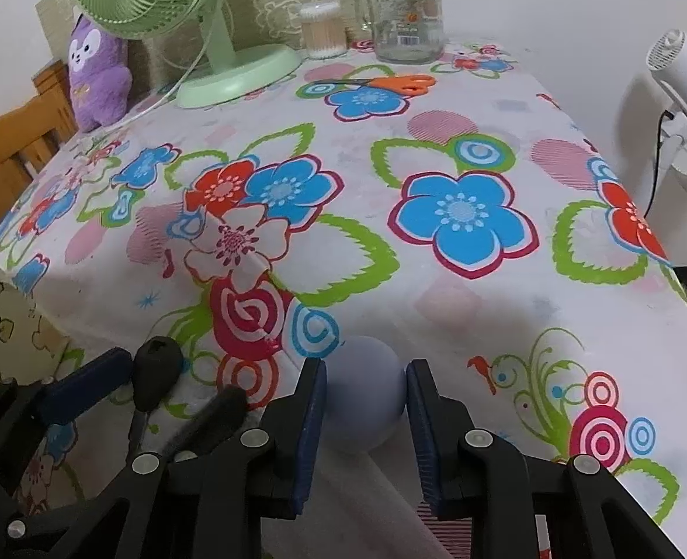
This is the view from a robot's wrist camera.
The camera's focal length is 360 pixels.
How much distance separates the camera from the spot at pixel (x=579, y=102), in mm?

Its depth is about 471 millimetres.

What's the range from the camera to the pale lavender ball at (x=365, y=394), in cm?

Its depth is about 11.8 centimetres.

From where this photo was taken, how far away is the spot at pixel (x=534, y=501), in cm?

Approximately 6.2 centimetres.

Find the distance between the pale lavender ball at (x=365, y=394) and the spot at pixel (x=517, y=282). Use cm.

I'd say 9.1 centimetres.

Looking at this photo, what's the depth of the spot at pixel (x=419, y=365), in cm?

About 11.2 centimetres.

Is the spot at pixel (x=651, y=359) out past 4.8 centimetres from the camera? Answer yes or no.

yes

